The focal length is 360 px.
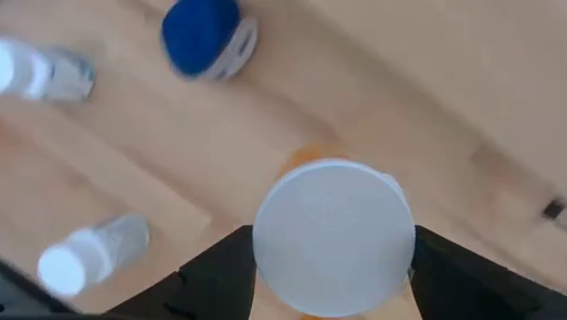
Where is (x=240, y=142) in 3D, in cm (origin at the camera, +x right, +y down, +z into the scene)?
(-4.1, -1.7, 34.8)

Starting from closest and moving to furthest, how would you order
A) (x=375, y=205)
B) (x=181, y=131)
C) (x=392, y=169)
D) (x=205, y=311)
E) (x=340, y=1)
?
(x=205, y=311) < (x=375, y=205) < (x=340, y=1) < (x=392, y=169) < (x=181, y=131)

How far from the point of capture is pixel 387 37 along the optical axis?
0.172 metres

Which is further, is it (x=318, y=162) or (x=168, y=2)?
(x=168, y=2)

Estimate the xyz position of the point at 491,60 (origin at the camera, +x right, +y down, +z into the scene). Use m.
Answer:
(0.097, -0.046, 0.164)

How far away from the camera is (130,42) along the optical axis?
1.161 feet

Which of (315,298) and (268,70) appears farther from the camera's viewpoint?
(268,70)

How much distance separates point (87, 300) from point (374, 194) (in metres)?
0.427

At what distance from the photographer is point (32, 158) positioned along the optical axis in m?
0.394

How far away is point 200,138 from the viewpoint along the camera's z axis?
0.355 metres

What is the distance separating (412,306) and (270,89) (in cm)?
25.1

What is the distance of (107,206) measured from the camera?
0.385 meters

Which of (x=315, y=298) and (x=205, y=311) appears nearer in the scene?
(x=205, y=311)

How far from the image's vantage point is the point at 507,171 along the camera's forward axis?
1.006ft

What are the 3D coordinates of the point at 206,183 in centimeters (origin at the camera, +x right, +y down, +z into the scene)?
(-7.6, 2.4, 36.1)

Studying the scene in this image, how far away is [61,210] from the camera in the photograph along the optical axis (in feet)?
1.303

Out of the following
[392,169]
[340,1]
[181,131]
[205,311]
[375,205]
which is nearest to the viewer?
[205,311]

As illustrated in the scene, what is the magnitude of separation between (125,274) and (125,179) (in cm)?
10.6

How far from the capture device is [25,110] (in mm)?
387

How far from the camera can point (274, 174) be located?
34.7 cm

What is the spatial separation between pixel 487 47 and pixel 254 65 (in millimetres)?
212

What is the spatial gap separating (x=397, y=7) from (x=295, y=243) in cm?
13.0

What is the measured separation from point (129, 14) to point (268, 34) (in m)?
0.135
